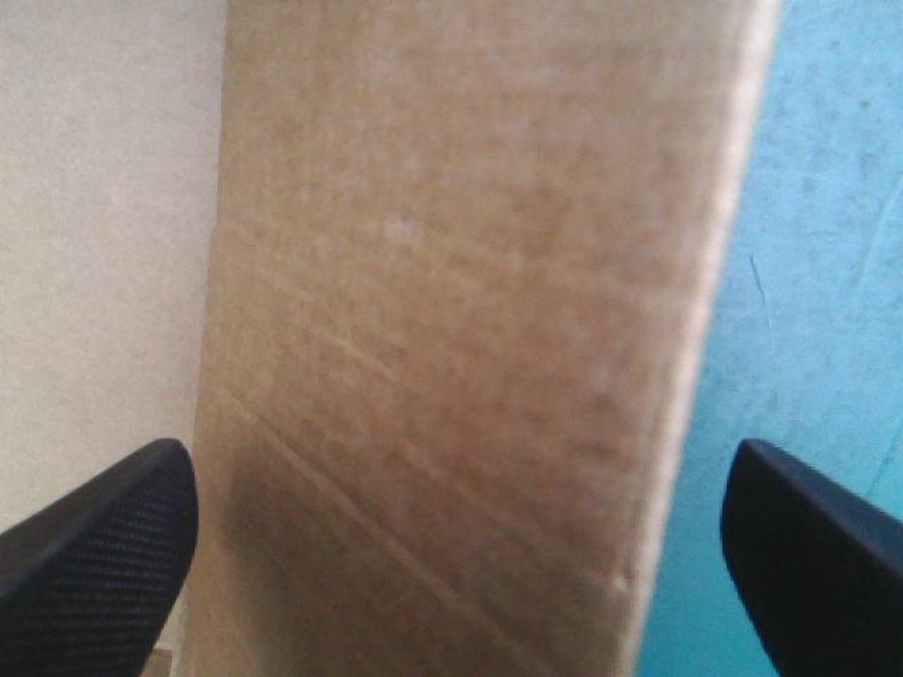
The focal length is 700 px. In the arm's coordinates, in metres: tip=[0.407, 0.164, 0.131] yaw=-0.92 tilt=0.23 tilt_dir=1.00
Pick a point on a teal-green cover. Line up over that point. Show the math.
Teal-green cover: pixel (833, 254)
Going straight down, the gripper lands at: (471, 411)
Error right in the image ≈ 0.079 m
Error up in the image ≈ 0.040 m
Image right, in the arm's axes = (cos(yaw), sin(yaw)) = (cos(-0.92), sin(-0.92)) = (0.606, -0.796)
Image up, in the arm's axes = (-sin(yaw), cos(yaw)) = (0.796, 0.606)
Move = error right * image right + error up * image up = 0.079 * (0.606, -0.796) + 0.040 * (0.796, 0.606) = (0.080, -0.039) m
Target = tip + move = (0.407, 0.164) + (0.080, -0.039) = (0.487, 0.125) m
Length of the move = sqrt(0.080^2 + (-0.039)^2) = 0.089 m
Lined up before moving (within 0.02 m)? 0.089 >= 0.02, so no
